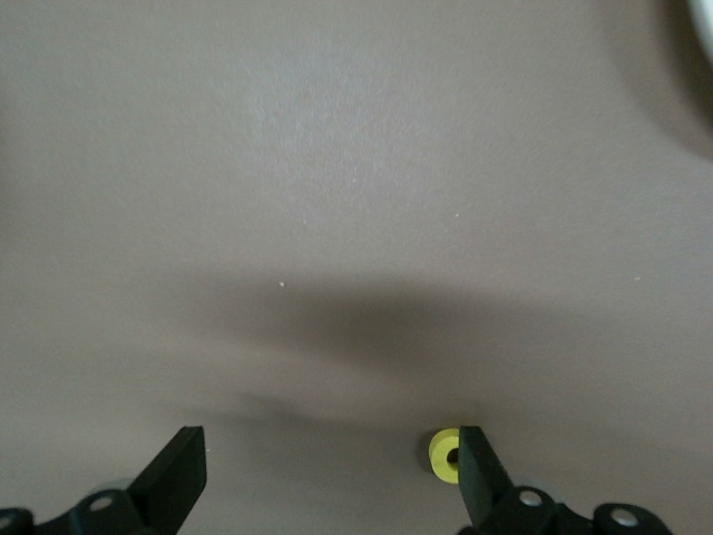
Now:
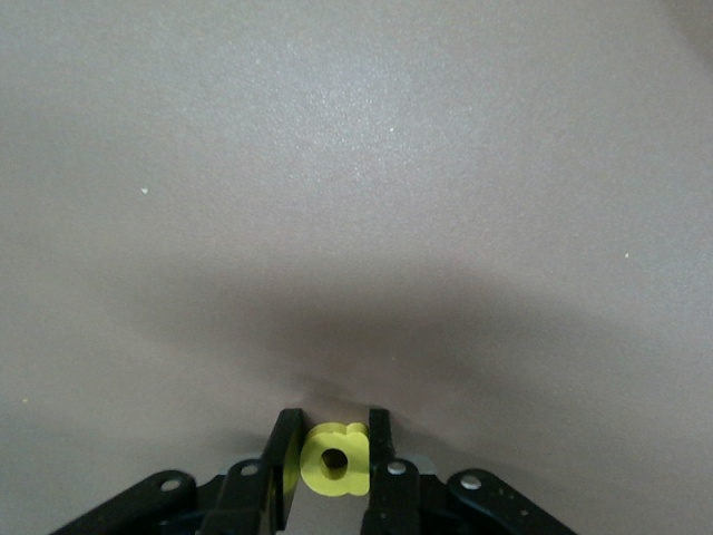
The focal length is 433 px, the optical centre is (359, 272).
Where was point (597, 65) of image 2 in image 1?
[599, 148]
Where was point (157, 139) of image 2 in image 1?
[288, 245]
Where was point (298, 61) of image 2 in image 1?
[385, 175]
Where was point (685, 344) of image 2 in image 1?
[691, 336]
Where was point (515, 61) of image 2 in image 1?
[540, 154]
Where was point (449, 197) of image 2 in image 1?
[506, 256]
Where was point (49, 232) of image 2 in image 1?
[214, 323]
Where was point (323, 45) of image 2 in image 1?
[402, 161]
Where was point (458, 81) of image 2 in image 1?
[502, 174]
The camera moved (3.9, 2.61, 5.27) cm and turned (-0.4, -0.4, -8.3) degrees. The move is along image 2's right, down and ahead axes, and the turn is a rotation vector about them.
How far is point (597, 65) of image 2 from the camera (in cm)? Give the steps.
In image 1: (599, 148)
Lens distortion: small
Corrected for the turn = (599, 148) rotated by (0.4, 0.4, 8.3) degrees = (619, 181)
Disparity in y = 181 - 65 = 116 px
Pixels from centre = 181 - 272 = -91 px
Depth = (focal length × move down - pixels from centre × move ahead) / disparity = (433 × 2.61 - (-91) × 5.27) / 116 = (1130.13 - (-479.57)) / 116 = 1609.7 / 116 = 13.9 cm
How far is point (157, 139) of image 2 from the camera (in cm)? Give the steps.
In image 1: (288, 245)
Lens distortion: small
Corrected for the turn = (288, 245) rotated by (0.4, 0.4, 8.3) degrees = (296, 232)
Disparity in x = 296 - 157 = 139 px
Pixels from centre = 296 - 359 = -63 px
Depth = (focal length × move right - pixels from centre × move ahead) / disparity = (433 × 3.9 - (-63) × 5.27) / 139 = (1688.7 - (-332.01)) / 139 = 2020.71 / 139 = 14.5 cm
